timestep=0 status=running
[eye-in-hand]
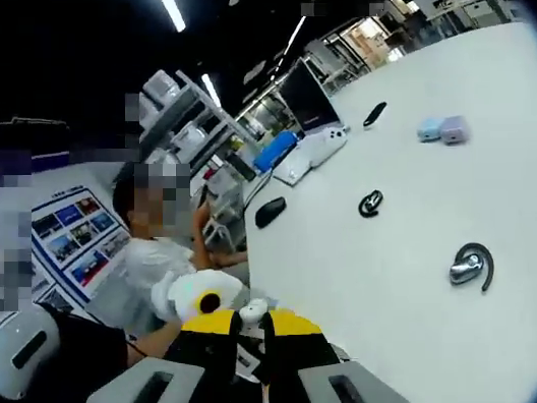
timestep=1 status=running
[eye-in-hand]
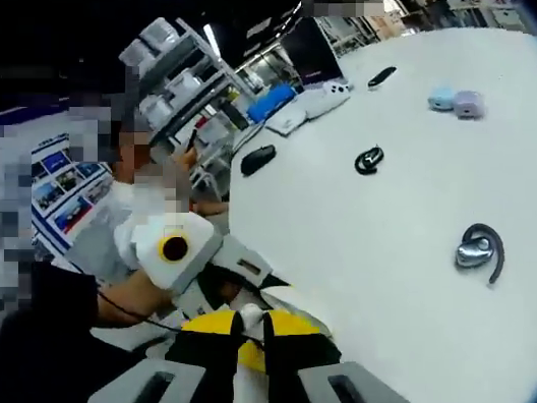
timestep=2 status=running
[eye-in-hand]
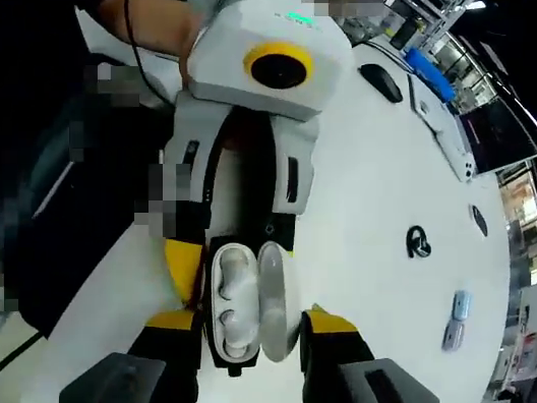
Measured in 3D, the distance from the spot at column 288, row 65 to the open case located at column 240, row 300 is 10.4 cm.
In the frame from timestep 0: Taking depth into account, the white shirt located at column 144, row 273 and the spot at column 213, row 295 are 73.1 cm apart.
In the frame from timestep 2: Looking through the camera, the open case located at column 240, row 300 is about 9.3 cm away.
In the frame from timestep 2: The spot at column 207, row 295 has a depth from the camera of 9.7 cm.
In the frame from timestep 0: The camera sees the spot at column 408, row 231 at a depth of 19.7 cm.
